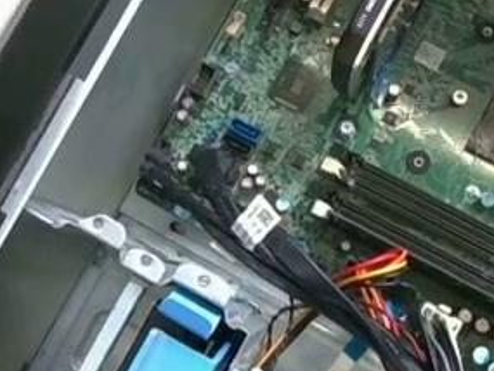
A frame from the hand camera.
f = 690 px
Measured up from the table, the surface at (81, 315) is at 0.0 in.
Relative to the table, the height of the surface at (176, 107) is 0.8 in.
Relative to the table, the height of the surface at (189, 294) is 6.0 in.
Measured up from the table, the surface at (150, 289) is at 5.8 in.
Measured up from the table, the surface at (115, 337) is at 5.9 in.
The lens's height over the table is 13.8 in.
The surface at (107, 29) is 6.5 in above the table.
